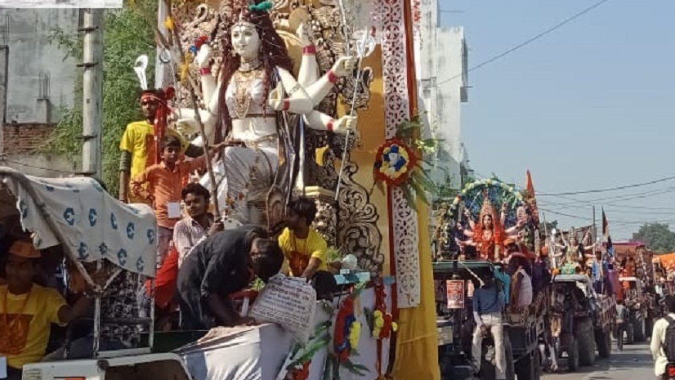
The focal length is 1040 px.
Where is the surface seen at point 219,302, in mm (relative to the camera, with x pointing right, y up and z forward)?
(-761, -727, 6664)

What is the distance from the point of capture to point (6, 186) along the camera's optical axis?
4777 mm

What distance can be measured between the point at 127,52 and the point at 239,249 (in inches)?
672

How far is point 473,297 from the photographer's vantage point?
1359 cm

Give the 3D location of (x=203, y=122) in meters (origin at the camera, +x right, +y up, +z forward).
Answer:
(-1.34, 0.67, 10.30)

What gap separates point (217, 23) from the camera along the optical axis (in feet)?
34.6

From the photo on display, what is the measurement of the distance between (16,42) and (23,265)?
30990 millimetres

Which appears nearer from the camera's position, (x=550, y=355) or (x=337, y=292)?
(x=337, y=292)

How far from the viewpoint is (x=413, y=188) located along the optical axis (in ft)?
33.0

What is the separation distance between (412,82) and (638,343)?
91.8ft

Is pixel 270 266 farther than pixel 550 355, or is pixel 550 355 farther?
pixel 550 355

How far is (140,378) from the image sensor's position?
19.0 feet

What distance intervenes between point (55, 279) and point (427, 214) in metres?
4.84

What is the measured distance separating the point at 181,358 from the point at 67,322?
69 cm

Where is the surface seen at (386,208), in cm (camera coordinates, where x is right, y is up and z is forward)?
(48, -18, 1017)

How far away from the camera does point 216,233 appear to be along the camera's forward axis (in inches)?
291

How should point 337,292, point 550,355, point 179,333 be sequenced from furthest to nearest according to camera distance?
point 550,355 → point 337,292 → point 179,333

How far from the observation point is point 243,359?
614 centimetres

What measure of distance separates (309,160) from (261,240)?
3.55 metres

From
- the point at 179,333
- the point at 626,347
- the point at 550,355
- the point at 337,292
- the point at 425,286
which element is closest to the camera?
the point at 179,333

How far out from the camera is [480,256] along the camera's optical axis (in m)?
16.7

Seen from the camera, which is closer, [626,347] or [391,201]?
[391,201]

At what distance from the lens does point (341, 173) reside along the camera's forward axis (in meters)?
10.1
